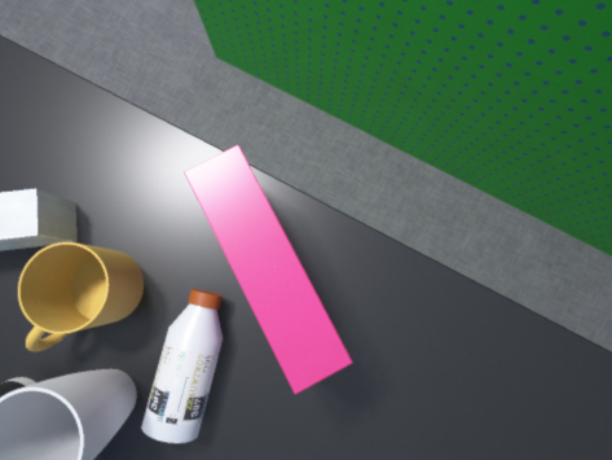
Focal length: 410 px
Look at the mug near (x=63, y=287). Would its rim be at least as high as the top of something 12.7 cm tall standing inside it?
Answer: no
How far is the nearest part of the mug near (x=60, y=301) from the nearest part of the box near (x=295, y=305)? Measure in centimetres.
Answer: 10.3 cm
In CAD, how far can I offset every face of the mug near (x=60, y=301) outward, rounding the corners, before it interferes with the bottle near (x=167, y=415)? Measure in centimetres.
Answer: 4.7 cm
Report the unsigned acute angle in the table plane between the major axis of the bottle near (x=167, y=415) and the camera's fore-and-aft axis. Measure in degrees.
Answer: 11 deg
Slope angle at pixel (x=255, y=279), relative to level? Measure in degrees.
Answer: 0 deg
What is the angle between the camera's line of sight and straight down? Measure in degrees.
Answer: 7 deg
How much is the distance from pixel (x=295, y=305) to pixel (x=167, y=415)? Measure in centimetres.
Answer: 17.0 cm
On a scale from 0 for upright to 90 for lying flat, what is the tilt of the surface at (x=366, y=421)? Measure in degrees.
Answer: 90 deg
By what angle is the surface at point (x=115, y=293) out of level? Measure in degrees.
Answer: 90 deg
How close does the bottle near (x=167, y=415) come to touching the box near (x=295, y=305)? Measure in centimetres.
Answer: 3.5 cm
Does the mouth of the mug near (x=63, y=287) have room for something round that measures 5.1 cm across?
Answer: yes
